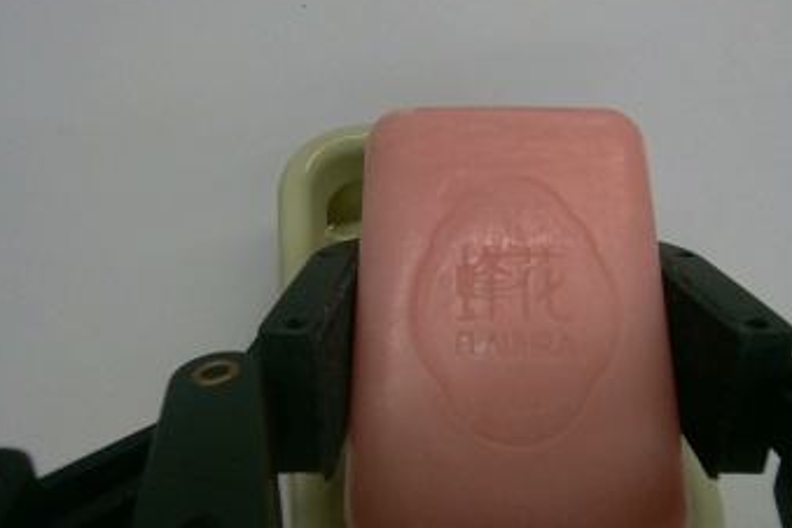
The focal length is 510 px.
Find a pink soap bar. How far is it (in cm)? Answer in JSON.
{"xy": [517, 431], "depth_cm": 7.3}
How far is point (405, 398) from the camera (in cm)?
7.4
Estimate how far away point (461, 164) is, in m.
0.085
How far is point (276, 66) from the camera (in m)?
0.190
